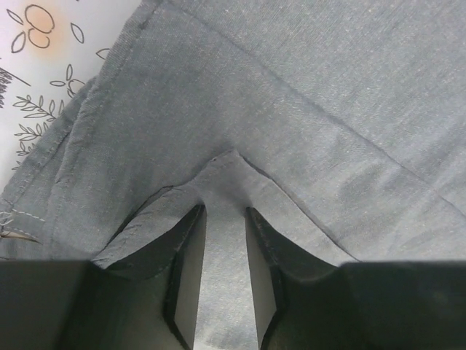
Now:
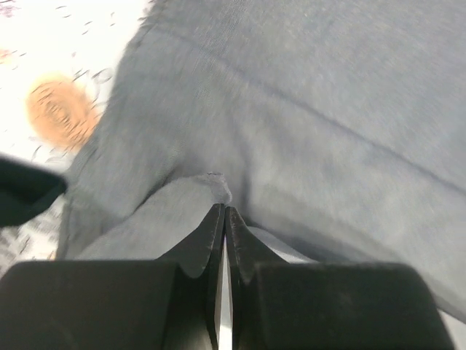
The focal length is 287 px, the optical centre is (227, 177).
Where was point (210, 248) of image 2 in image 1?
on the gripper
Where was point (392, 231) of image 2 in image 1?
hidden
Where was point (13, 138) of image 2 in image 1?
out of view
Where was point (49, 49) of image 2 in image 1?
out of view
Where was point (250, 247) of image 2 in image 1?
on the gripper
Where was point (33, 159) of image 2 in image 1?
out of view
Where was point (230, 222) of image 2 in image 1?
on the gripper
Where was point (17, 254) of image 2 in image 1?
out of view
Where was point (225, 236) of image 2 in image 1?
on the gripper
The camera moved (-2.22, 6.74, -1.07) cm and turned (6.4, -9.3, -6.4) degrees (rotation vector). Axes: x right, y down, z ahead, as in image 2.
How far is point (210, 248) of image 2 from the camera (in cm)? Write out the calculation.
Same point in image 1: it moves with the camera, so can't triangulate
Estimated depth ≈ 8.8 cm
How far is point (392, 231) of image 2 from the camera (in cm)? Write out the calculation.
Same point in image 1: hidden, so can't triangulate
Estimated depth ≈ 19.3 cm
